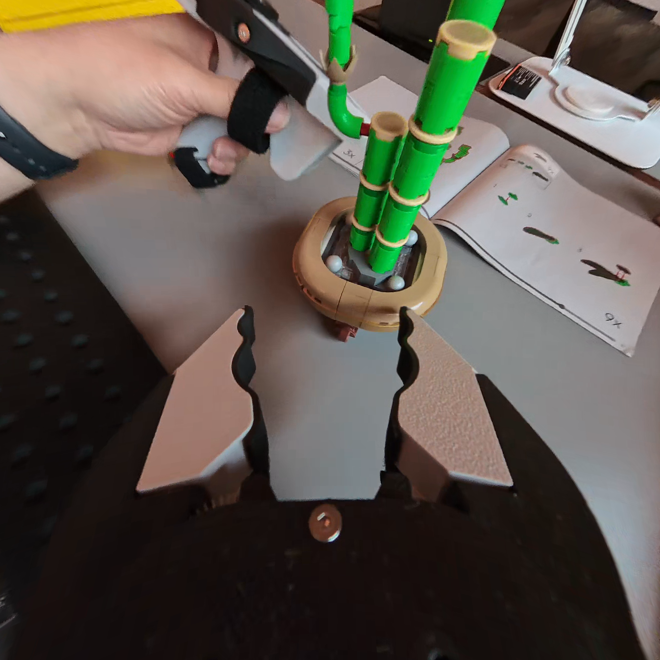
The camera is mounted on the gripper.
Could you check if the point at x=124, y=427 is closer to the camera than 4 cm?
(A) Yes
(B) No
B

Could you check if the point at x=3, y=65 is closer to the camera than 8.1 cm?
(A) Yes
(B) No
B

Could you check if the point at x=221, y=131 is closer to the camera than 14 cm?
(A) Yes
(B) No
B

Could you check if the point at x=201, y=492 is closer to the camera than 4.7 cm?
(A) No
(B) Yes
A

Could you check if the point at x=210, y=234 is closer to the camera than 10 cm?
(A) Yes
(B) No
B

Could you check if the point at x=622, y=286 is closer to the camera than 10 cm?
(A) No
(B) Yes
A

